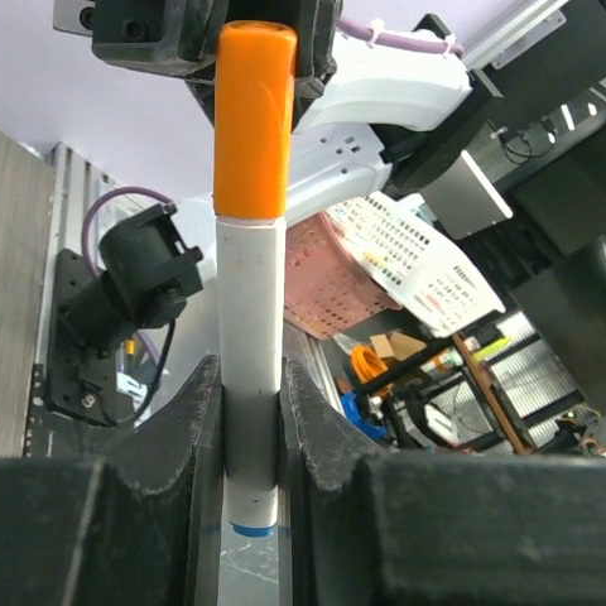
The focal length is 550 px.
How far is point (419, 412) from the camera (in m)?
3.853
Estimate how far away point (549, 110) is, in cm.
83.6
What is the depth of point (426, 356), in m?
3.558
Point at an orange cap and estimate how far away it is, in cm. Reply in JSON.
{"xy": [256, 43], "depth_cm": 8.4}
